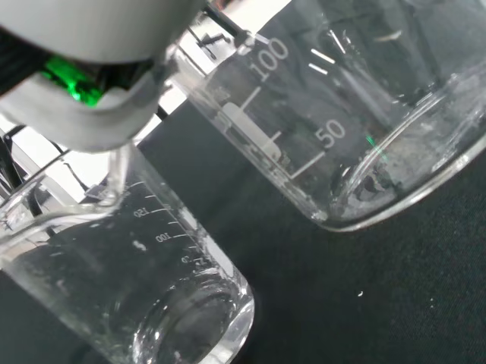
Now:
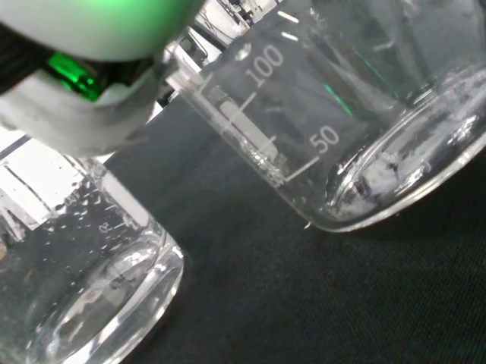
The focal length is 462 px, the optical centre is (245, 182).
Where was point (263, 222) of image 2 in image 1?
[322, 277]
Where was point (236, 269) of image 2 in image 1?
[304, 318]
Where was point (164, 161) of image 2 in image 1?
[206, 171]
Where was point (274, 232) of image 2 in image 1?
[333, 290]
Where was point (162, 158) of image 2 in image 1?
[204, 165]
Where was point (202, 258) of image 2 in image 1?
[270, 298]
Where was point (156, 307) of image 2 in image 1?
[241, 340]
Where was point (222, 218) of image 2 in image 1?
[282, 260]
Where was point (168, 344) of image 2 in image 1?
out of view
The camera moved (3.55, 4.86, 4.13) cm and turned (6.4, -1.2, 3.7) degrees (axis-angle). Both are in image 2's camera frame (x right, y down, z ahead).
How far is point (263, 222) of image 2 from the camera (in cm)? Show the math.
In image 1: (322, 277)
Lens distortion: small
Corrected for the turn = (322, 277) rotated by (-6.4, 1.2, -3.7) degrees = (342, 327)
Disparity in y = 327 - 222 = 105 px
Pixels from centre = 327 - 182 = 145 px
Depth = (focal length * move down - pixels from centre * move ahead) / disparity = (462 * 4.86 - 145 * 4.13) / 105 = (2245.32 - 598.85) / 105 = 1646.47 / 105 = 15.7 cm
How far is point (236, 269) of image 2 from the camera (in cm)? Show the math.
In image 1: (304, 318)
Lens distortion: small
Corrected for the turn = (304, 318) rotated by (-6.4, 1.2, -3.7) degrees = (327, 372)
Disparity in y = 372 - 269 = 103 px
Pixels from centre = 372 - 182 = 190 px
Depth = (focal length * move down - pixels from centre * move ahead) / disparity = (462 * 4.86 - 190 * 4.13) / 103 = (2245.32 - 784.7) / 103 = 1460.62 / 103 = 14.2 cm
